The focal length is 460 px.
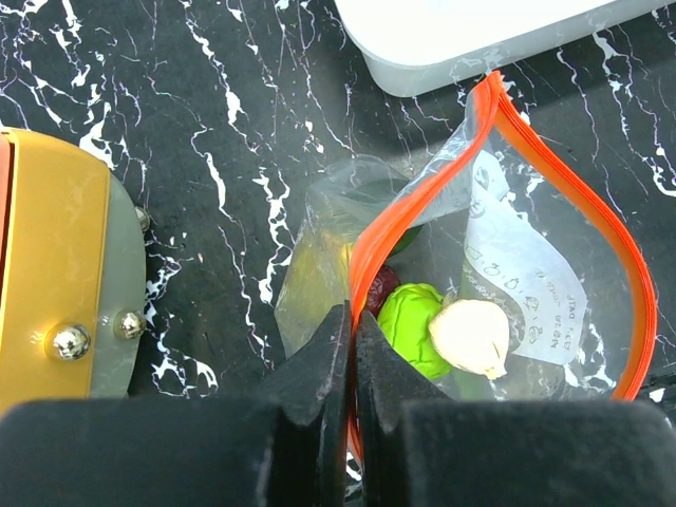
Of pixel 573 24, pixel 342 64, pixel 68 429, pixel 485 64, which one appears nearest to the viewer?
pixel 68 429

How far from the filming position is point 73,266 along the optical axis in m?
0.27

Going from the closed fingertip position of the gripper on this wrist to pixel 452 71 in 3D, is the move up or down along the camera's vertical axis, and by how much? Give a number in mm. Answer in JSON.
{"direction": "up", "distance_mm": 158}

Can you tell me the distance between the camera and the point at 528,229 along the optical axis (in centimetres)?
38.3

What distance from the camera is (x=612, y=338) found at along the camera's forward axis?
14.95 inches

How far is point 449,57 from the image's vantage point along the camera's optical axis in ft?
0.81

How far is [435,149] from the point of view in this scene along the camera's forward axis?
38.9 centimetres

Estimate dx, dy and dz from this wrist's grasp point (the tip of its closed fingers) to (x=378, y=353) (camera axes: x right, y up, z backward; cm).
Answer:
(0.4, -0.2, 4.9)

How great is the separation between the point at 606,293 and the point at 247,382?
1.049 feet

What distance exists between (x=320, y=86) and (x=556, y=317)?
0.28 m

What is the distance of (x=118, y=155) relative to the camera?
0.41 metres

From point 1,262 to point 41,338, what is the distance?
4.8 centimetres

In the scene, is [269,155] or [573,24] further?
[269,155]

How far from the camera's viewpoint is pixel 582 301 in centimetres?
37.6

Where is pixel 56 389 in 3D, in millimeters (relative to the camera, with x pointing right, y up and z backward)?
(-163, -79, -270)

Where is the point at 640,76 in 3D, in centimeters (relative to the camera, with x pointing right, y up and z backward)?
(26.1, 15.3, -37.9)

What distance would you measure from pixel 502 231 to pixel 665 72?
0.654 feet

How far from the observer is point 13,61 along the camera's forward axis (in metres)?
0.41

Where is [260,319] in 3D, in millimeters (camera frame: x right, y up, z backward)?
(-66, -57, -398)

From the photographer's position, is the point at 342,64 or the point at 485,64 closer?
the point at 485,64

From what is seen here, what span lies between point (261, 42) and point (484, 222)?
0.808 feet

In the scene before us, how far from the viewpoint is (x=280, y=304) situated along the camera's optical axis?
38.4cm

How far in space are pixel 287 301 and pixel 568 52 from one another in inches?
12.60

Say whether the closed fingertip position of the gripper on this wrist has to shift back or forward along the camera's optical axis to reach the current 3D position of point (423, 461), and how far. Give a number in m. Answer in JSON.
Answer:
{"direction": "back", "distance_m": 0.118}

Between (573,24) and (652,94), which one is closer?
(573,24)

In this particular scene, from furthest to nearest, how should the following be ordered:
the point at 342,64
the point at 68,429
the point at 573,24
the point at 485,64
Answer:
1. the point at 342,64
2. the point at 485,64
3. the point at 573,24
4. the point at 68,429

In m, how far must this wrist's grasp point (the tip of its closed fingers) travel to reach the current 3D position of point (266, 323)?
0.26
